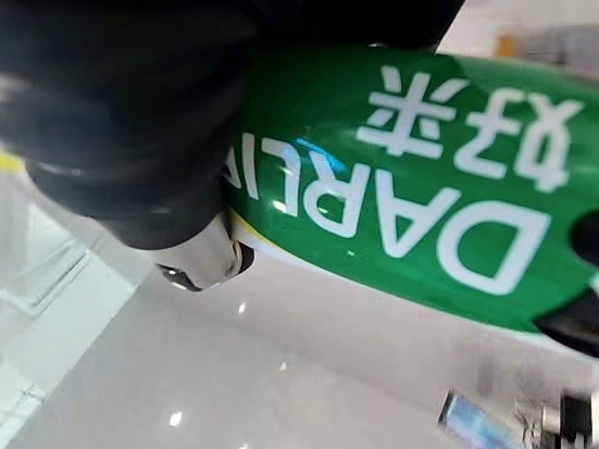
Tell me how far into the scene pixel (570, 328) sits, measured from the camera.
Estimated at 0.061 m.

Depth estimate for pixel (303, 66), please.
I'd say 0.079 m.

need distance pixel (303, 66) to pixel (423, 225)
Straight line: 0.046 m.

Judging from the image, how far is pixel (392, 117) from pixel (549, 111)?
0.026 m or so.

Depth of pixel (423, 225) from the viewer?
Close to 0.080 m.

Roughly how far is pixel (570, 328) from pixel (514, 265) in the actual scene?
About 0.014 m apart.

